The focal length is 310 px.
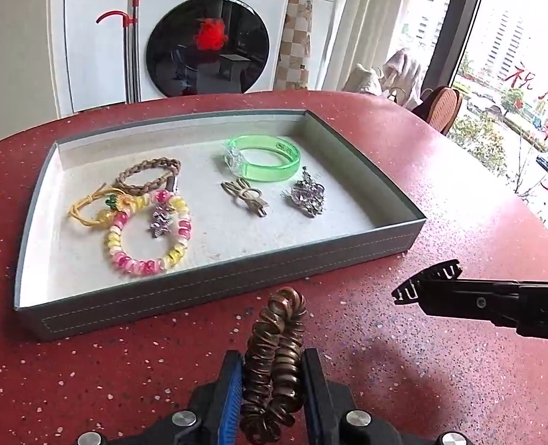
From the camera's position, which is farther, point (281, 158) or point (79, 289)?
point (281, 158)

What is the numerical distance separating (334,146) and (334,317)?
0.20 metres

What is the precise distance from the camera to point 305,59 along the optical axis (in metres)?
1.34

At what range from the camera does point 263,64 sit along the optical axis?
1.24m

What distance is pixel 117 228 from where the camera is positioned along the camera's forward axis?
20.9 centimetres

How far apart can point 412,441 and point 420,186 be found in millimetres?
332

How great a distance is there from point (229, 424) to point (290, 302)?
0.183 feet

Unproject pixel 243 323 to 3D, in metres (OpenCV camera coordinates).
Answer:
(-0.018, 0.060, 0.179)

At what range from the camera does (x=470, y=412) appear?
0.481 feet

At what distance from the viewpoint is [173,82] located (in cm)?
112.8

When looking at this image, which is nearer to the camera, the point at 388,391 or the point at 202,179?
the point at 388,391

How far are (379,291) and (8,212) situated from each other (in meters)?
0.34

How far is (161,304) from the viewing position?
0.17 meters

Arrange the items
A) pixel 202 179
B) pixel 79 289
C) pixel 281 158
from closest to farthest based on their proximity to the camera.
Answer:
1. pixel 79 289
2. pixel 202 179
3. pixel 281 158

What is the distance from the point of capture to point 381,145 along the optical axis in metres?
0.41

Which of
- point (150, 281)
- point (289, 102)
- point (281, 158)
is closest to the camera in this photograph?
point (150, 281)

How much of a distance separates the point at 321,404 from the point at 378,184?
231 mm

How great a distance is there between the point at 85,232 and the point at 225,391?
190mm

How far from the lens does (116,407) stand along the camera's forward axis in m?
0.13

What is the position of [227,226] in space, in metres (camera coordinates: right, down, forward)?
(-0.035, 0.003, 0.235)

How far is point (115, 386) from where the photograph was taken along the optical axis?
0.445 feet

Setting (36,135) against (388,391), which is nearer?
(388,391)

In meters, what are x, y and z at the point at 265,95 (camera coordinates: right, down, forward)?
(-0.013, -0.215, 0.498)
